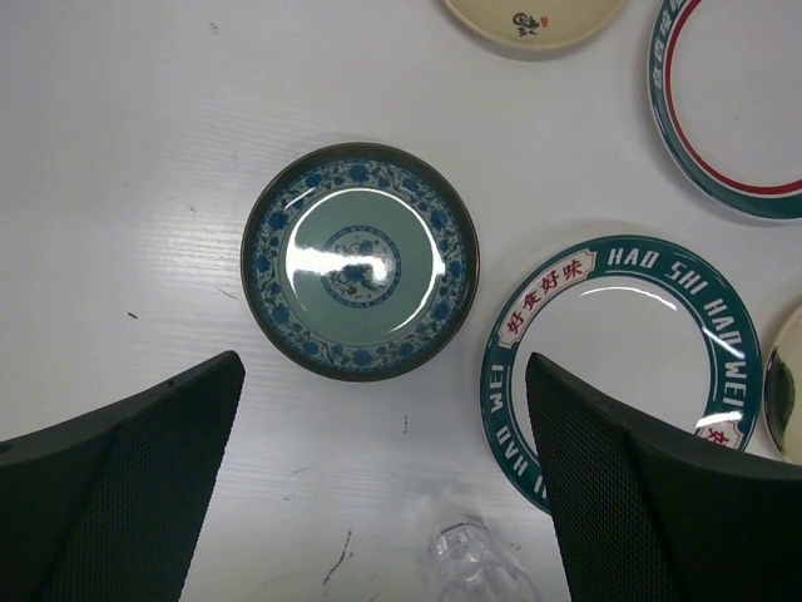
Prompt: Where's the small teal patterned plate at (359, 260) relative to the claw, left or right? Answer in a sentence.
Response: The lateral correction needed for the small teal patterned plate at (359, 260) is to the left.

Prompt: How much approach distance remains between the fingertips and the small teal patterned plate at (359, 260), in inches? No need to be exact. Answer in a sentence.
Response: In the pointing direction, the distance still to close between the jaws and the small teal patterned plate at (359, 260) is 6 in.

